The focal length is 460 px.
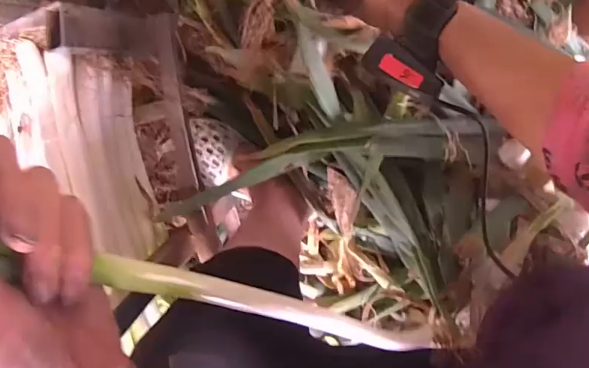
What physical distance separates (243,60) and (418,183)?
28.6cm

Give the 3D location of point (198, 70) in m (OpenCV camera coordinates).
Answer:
(-0.153, -0.168, 0.682)

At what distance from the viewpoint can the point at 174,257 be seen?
19.35 inches

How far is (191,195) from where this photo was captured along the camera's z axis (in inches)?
20.43

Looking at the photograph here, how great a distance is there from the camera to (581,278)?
37.2cm

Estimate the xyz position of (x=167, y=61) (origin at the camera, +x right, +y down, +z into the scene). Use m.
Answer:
(-0.150, -0.134, 0.499)

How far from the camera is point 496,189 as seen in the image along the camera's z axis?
51.9cm

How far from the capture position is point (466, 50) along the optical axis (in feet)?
1.05

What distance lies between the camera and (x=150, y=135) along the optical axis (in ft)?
2.39

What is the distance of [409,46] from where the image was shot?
0.35 metres

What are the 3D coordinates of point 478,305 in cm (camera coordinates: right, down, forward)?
(22.0, 15.5, 52.3)

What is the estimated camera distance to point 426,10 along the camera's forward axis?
1.086 feet

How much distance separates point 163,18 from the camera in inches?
19.56
